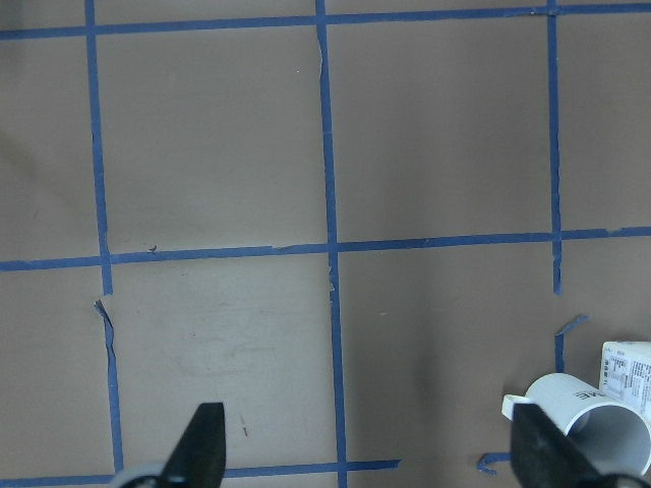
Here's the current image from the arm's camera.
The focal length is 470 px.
[request] Calculate the distance from the spot at 31,331 to the spot at 515,196. In millimeters, please. Number only.
[reply] 532
[request] How far from the camera would you say the cup at 595,423 is, in millimeters? Number only.
[reply] 491
[request] Estimate depth: the spot at 385,155. In millimeters, please. Number only.
[reply] 496
[request] Give an estimate of the distance between the cup at 595,423 and the spot at 371,223. In millimeters, please. Number only.
[reply] 314
